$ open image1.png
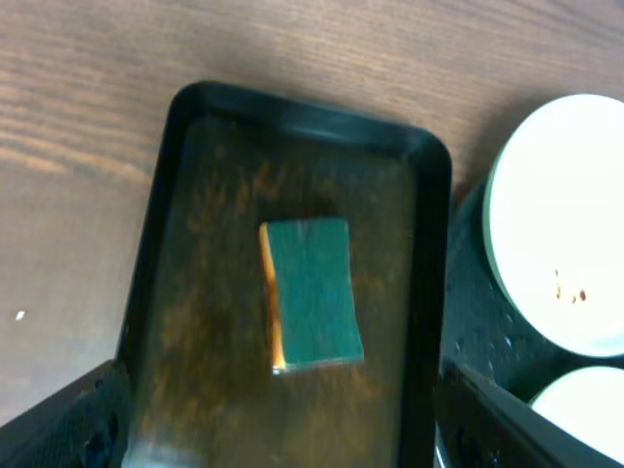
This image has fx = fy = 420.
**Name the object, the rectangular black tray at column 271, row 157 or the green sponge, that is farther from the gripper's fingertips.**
rectangular black tray

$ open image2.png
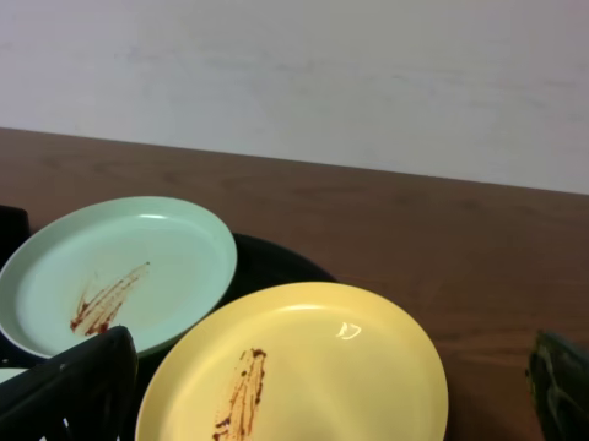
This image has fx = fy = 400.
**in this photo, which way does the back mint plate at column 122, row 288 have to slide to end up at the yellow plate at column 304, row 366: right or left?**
right

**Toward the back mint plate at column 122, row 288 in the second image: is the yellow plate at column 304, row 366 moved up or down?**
up

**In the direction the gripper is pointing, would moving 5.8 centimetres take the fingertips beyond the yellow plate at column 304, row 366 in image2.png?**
no

